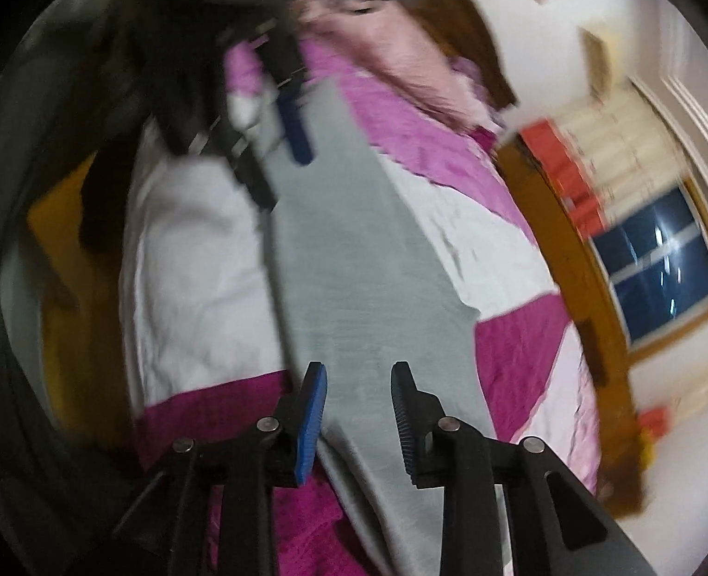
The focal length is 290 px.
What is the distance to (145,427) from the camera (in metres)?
0.12

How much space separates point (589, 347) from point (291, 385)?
8.030ft

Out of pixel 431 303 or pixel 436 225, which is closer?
pixel 431 303

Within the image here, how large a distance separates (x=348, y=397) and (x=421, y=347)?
0.09 metres

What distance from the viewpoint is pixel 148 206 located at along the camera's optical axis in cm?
16.2

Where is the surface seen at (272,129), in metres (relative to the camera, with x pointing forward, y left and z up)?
(0.237, 0.079, 0.154)

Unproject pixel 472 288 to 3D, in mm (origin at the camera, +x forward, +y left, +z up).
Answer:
(380, -167, 1)

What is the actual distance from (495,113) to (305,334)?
2.12 metres

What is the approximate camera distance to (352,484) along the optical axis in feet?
0.45

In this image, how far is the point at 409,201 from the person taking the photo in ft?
1.22

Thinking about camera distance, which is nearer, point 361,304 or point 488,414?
point 361,304

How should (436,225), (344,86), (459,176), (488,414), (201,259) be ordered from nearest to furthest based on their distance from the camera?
(201,259), (488,414), (436,225), (344,86), (459,176)

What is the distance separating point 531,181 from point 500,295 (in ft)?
7.13

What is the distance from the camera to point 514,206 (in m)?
1.32

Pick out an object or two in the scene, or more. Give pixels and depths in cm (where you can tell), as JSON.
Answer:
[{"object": "yellowish floor", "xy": [67, 274]}, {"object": "pants", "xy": [359, 263], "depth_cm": 23.2}]

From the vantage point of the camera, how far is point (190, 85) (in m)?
0.09

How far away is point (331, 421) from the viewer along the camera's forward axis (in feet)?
0.50

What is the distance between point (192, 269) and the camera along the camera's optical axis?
0.494 feet
